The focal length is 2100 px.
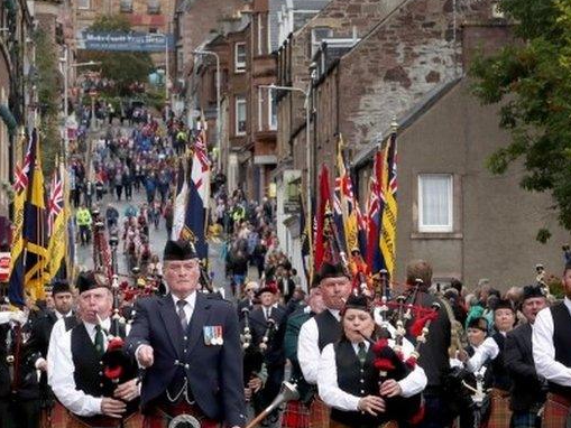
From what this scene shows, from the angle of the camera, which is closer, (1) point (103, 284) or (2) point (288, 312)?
(1) point (103, 284)

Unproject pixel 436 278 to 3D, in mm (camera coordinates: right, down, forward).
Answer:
(3403, 1453, 47548)

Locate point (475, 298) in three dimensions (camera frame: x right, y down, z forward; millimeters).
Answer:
(2560, 1146, 28595)

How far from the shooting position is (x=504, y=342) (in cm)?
1533

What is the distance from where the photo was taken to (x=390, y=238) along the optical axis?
24324 millimetres

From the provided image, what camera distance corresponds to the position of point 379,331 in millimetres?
12185

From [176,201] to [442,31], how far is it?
3585 centimetres

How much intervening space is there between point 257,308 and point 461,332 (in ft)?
20.9

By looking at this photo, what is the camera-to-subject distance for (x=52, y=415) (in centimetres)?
1391

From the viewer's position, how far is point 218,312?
1135cm

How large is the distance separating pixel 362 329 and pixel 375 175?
14.2 metres

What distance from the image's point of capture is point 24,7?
74576mm

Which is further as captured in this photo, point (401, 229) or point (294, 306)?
point (401, 229)

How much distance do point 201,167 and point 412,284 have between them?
5182 millimetres

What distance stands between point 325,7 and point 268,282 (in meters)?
38.2

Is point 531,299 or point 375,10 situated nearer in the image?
point 531,299

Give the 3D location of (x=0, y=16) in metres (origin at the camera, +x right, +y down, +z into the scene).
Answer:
(-7.94, -5.53, 58.54)

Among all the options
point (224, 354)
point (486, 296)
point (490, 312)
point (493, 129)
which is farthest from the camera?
point (493, 129)

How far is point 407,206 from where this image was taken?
1861 inches

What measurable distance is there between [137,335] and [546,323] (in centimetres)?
268

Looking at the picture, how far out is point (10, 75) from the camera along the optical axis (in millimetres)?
63782

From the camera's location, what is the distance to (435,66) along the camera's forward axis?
180 ft

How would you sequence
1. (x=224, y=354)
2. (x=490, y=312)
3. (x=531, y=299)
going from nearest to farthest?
1. (x=224, y=354)
2. (x=531, y=299)
3. (x=490, y=312)
